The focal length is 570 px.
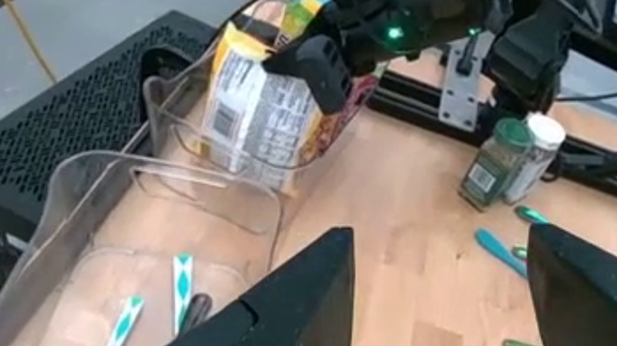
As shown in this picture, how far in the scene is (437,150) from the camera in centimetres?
70.9

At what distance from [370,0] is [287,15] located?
175mm

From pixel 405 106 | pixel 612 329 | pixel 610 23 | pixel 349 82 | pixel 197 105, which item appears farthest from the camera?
pixel 610 23

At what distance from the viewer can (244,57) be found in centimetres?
54.0

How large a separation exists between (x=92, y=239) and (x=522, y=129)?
0.435 metres

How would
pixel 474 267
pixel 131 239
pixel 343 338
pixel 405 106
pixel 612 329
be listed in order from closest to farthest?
1. pixel 612 329
2. pixel 343 338
3. pixel 131 239
4. pixel 474 267
5. pixel 405 106

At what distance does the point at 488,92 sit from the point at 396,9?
39.0 cm

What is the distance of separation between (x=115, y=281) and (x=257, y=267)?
0.119 meters

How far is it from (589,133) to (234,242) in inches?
21.60

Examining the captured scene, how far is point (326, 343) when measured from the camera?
8.1 cm

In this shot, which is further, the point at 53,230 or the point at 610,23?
the point at 610,23

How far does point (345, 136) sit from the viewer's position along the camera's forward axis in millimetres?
695

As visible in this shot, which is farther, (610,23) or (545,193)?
(610,23)

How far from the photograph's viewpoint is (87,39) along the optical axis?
2.081m

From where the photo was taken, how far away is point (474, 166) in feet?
2.059

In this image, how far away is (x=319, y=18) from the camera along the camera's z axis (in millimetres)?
487

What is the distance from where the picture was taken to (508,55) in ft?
2.128

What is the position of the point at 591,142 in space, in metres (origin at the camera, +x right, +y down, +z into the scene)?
(0.405, -0.044, 0.775)

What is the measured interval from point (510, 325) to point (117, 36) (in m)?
1.918

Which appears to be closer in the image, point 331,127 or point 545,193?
point 331,127

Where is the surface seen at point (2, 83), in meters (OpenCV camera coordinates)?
(-0.920, -0.275, 1.856)

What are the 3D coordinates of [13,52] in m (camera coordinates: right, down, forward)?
(-0.945, -0.395, 1.965)

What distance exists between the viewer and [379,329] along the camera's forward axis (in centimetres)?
52.1
